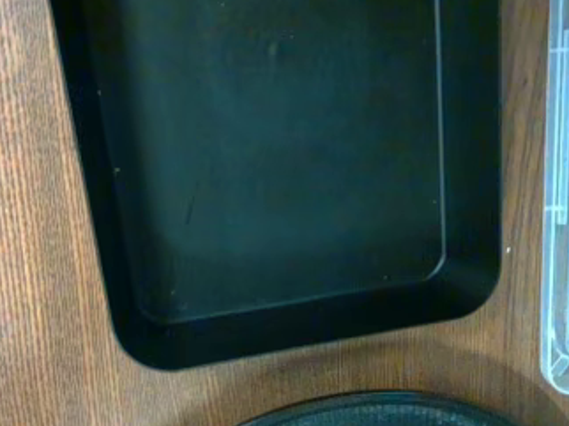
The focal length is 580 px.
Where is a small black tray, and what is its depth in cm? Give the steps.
Location: (283, 92)
Opposite edges: (83, 169), (499, 169)
Span in the image = 499 - 83 = 416 px
True span: about 20.1 cm
Depth = focal length * true span / span in the image = 580 * 20.1 / 416 = 28.0 cm
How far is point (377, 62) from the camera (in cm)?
28.8
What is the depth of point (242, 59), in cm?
27.1
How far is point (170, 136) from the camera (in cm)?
27.0
